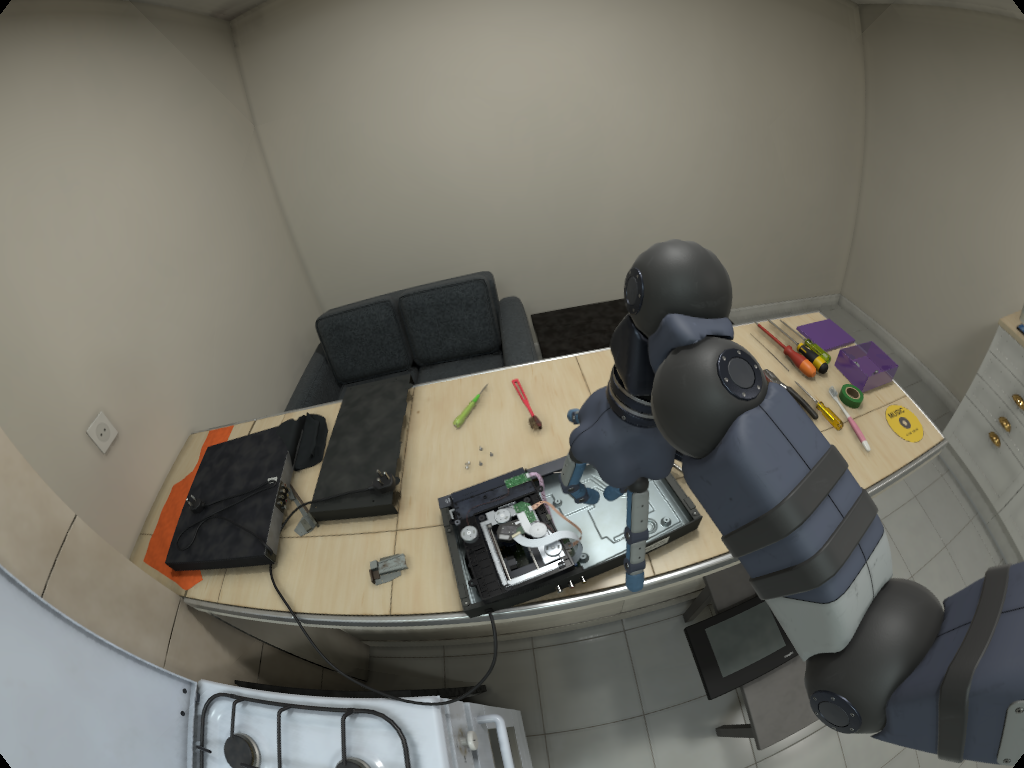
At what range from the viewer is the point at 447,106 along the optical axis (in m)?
1.491

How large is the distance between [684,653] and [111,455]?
188.4 cm

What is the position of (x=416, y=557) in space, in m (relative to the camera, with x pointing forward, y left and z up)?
(0.563, 0.156, -0.283)

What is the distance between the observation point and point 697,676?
921 millimetres

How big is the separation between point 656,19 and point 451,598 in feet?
8.025

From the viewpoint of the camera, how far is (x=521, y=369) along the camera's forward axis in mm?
900

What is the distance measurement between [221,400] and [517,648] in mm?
1422

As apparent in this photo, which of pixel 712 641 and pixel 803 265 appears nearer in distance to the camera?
pixel 712 641

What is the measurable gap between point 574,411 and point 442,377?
1.337 metres

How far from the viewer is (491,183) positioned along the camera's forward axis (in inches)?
69.72

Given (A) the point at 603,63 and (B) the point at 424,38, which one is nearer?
(B) the point at 424,38

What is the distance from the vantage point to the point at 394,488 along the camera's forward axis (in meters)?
0.634

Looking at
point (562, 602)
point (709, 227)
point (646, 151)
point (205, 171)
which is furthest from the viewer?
point (709, 227)

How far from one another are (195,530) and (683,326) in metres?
0.949

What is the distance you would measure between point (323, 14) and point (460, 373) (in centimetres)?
199.7

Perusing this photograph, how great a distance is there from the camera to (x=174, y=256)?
0.918 meters

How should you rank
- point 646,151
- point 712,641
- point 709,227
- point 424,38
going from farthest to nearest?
point 709,227
point 646,151
point 424,38
point 712,641

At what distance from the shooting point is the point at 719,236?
2.030 meters

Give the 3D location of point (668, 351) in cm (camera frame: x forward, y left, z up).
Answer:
(20.3, -8.9, 1.8)

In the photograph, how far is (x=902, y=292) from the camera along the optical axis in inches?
64.62

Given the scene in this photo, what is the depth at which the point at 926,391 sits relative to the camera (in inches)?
58.60

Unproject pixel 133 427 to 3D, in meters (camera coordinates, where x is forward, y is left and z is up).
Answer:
(0.703, 1.090, -0.125)

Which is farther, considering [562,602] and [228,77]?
[228,77]
